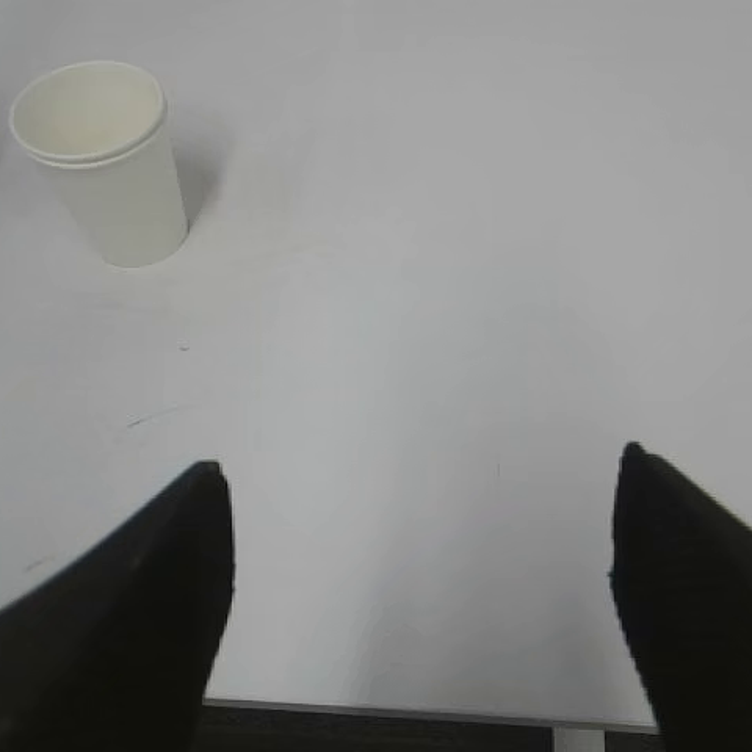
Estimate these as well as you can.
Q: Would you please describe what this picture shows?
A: A plain white cup stands near the upper left of a mostly bare, light-coloured table, with two dark gripper fingers reaching in from the lower corners.
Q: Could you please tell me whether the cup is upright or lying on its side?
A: It is upright.
Q: What side-to-side motion aligns the claw with the cup @ [101, 159] in millimetres?
A: left 141 mm
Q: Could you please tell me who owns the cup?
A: Sorry, the photo can't tell me that.
Q: From the hand camera, give the cup @ [101, 159]'s vertical offset from the gripper centerline. I need it in millimetres.
A: up 6 mm
